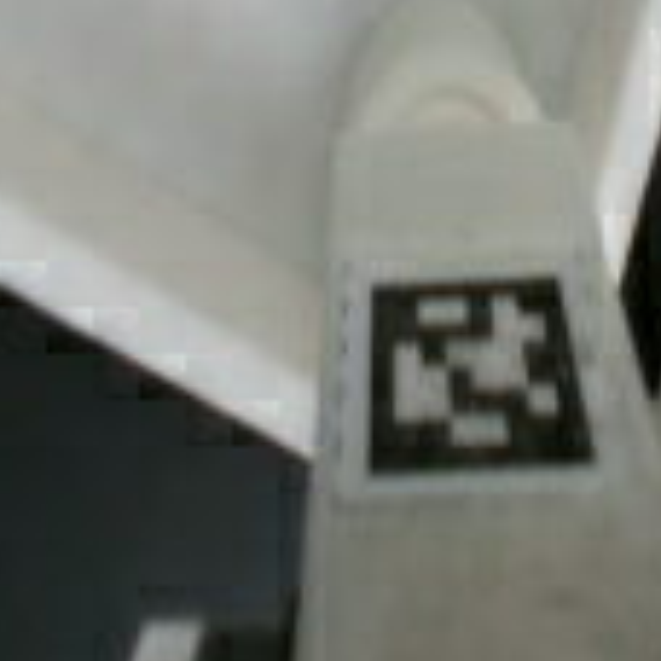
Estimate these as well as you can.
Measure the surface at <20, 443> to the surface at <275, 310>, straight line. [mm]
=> The real-world distance between the surface at <20, 443> and the surface at <275, 310> is approximately 53 mm.
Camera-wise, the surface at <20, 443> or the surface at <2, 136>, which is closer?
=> Weighing the surface at <20, 443> against the surface at <2, 136> for camera distance, the nearer is the surface at <2, 136>.
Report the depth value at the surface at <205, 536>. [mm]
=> The surface at <205, 536> appears at a camera distance of 175 mm.
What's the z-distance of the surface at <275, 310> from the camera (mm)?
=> The estimated depth of the surface at <275, 310> from the camera is 148 mm.
